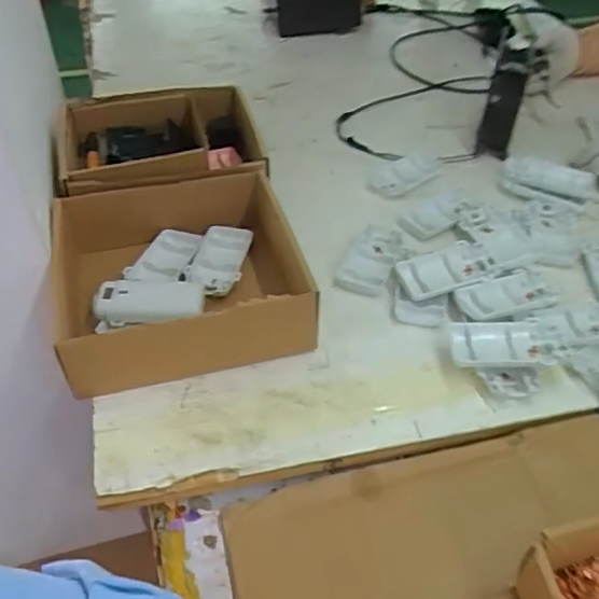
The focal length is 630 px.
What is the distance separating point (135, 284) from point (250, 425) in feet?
0.550

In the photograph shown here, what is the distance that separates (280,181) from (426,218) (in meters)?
0.186

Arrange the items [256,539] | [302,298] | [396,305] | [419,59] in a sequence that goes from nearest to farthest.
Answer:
[256,539] < [302,298] < [396,305] < [419,59]

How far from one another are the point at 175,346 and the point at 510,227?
36.4cm

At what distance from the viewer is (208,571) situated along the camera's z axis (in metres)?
0.433

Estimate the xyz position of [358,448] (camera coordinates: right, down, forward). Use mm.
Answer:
(44, 113, 474)

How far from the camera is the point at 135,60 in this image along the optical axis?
1016 mm

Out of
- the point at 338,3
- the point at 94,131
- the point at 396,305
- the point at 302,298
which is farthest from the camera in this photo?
the point at 338,3

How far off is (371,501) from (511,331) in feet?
0.628

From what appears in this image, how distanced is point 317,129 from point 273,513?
504 millimetres

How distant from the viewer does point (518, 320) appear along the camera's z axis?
0.542m

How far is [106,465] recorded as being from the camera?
457mm

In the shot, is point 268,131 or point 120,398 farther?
point 268,131

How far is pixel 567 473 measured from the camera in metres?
0.466

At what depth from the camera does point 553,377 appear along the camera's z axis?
20.55 inches

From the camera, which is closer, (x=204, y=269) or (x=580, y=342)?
(x=580, y=342)

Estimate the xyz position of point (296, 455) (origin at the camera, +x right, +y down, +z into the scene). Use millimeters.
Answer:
(-2, 116, 468)

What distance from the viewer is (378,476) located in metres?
0.472

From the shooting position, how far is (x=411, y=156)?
74.3 cm

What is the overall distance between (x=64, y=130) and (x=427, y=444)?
0.534m

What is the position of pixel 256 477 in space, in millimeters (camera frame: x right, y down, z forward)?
(-31, 131, 462)

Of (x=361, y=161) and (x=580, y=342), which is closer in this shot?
(x=580, y=342)

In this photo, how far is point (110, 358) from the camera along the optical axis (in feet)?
1.546
